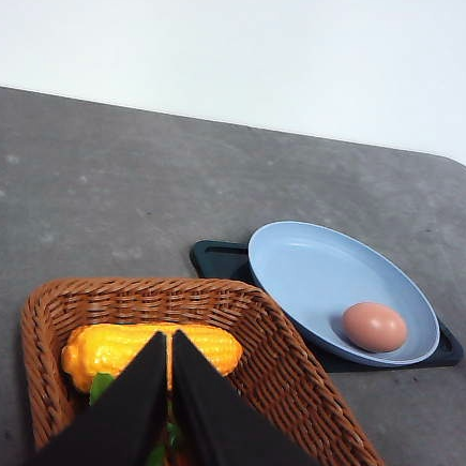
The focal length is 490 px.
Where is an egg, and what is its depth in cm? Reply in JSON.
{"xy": [372, 325], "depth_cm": 44.1}
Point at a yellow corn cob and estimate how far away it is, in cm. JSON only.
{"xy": [99, 348], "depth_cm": 30.3}
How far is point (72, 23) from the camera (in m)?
0.69
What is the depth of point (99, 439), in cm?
7.7
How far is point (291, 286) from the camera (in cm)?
51.0
